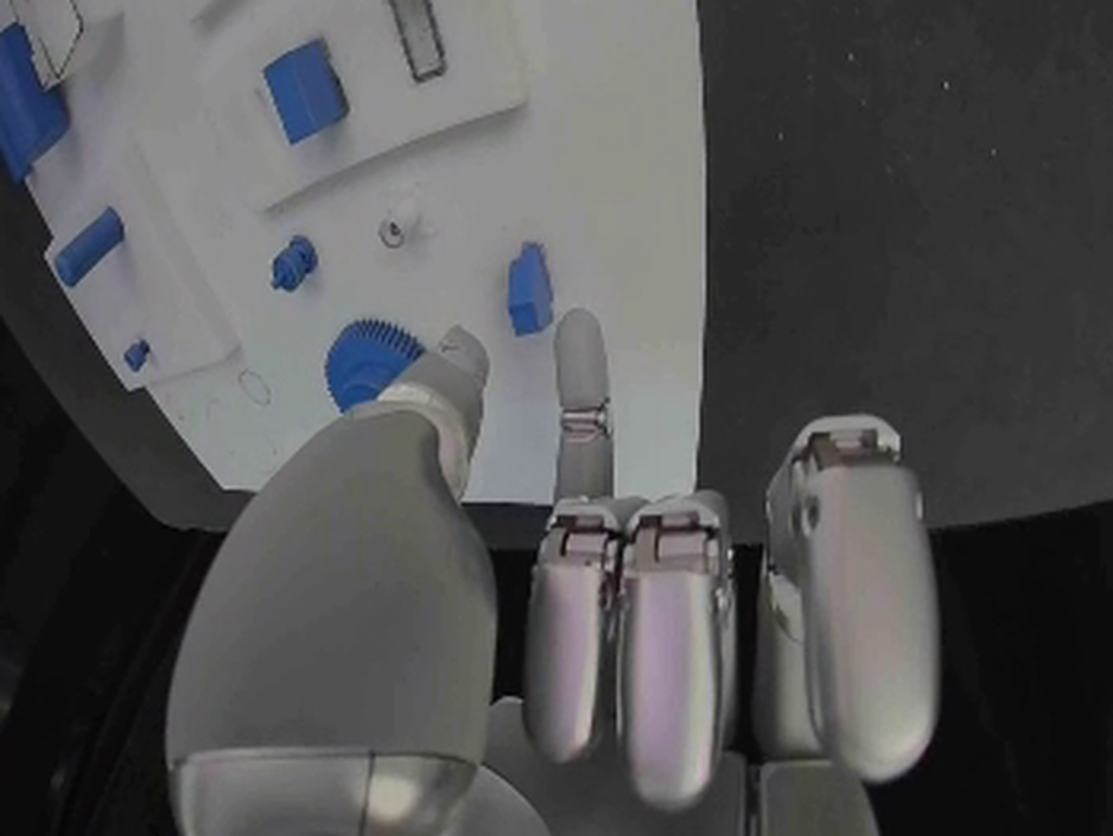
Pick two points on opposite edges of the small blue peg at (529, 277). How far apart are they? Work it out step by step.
Real size ≈ 2.7 cm
Edge pixels: (529, 243), (529, 335)
Size in the image = 335 - 243 = 92 px
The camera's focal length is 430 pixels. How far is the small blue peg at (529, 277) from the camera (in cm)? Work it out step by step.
Depth = focal length × real size / size in the image = 430 × 2.7 / 92 = 12.6 cm
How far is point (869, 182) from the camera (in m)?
0.099
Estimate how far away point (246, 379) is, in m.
0.221
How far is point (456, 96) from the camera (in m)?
0.107
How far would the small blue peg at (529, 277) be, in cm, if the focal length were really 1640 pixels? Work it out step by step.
Depth = focal length × real size / size in the image = 1640 × 2.7 / 92 = 48.1 cm
